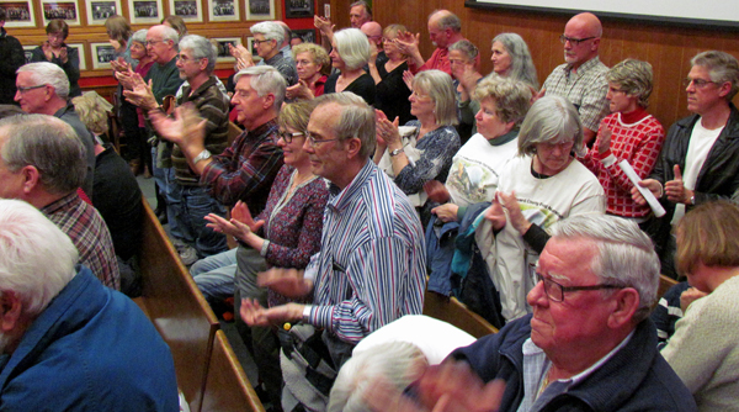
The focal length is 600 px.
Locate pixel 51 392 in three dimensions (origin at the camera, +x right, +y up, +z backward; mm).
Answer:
(-758, -444, -1434)

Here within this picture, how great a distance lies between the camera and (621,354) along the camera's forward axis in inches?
48.9

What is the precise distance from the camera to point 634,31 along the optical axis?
174 inches

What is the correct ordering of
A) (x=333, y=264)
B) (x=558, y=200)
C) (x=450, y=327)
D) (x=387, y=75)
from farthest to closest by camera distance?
(x=387, y=75), (x=558, y=200), (x=333, y=264), (x=450, y=327)

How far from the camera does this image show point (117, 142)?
25.2 ft

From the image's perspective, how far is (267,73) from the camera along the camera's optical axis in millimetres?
3354

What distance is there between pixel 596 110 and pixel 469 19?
110 inches

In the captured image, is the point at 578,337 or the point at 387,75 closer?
the point at 578,337

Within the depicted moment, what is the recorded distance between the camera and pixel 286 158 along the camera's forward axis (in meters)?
2.66

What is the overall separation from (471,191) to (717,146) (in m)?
1.32

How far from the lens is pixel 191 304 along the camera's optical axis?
9.06ft

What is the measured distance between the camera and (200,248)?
444cm

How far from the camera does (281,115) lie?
106 inches

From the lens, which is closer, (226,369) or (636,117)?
(226,369)

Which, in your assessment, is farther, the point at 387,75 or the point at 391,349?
the point at 387,75

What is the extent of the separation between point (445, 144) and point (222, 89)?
6.30ft

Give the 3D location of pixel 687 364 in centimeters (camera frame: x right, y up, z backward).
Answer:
(86, -43, -163)

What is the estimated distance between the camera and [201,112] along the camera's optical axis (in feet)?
13.7

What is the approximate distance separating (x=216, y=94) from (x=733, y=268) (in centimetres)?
348

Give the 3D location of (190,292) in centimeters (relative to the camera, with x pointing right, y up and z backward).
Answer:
(-82, -40, -276)

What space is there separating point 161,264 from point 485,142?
1.85 meters

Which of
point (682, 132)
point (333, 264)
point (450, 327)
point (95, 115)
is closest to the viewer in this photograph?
point (450, 327)

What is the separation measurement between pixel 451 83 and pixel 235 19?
6474 mm
